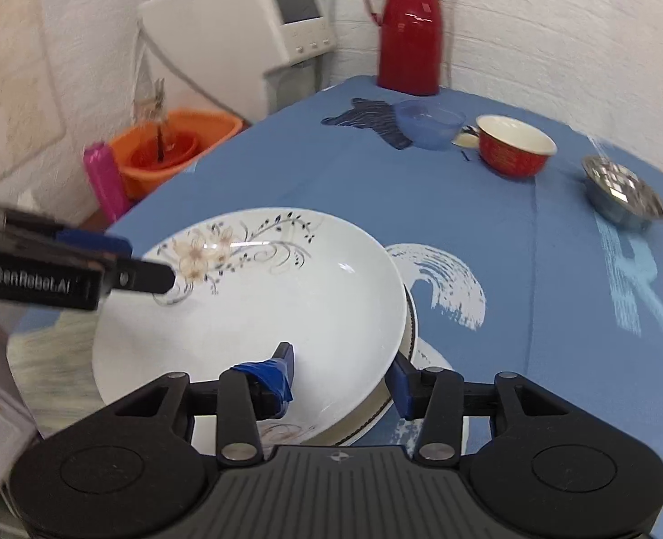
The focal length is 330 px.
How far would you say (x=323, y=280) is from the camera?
7.35 inches

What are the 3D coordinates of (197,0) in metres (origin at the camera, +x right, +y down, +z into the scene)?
(-0.294, -0.578, 0.510)

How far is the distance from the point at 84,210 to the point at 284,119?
679 mm

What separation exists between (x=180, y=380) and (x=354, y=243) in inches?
4.82

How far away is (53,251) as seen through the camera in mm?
99

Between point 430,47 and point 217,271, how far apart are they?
62.4cm

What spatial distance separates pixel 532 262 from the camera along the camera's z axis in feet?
0.895

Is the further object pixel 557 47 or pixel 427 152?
pixel 557 47

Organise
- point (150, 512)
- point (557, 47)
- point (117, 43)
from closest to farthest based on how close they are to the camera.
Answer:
point (150, 512)
point (557, 47)
point (117, 43)

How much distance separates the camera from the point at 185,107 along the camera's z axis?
74.6 cm

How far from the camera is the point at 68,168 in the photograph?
0.668 meters

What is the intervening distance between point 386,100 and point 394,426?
57.2 centimetres

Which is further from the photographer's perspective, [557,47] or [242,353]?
[557,47]

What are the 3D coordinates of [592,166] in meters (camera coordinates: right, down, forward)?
(0.354, -0.142, 0.341)

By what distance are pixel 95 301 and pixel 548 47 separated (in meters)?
0.824

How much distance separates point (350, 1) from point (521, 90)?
44.5 centimetres

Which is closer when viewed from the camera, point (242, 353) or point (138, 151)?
point (242, 353)

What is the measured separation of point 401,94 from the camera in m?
0.604

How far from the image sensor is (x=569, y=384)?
0.620ft

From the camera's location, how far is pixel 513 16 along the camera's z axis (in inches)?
18.91

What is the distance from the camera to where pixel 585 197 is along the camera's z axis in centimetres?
35.6

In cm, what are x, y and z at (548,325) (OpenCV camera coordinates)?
(17.2, 4.5, 22.5)

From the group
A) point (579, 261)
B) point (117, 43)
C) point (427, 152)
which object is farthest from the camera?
point (117, 43)
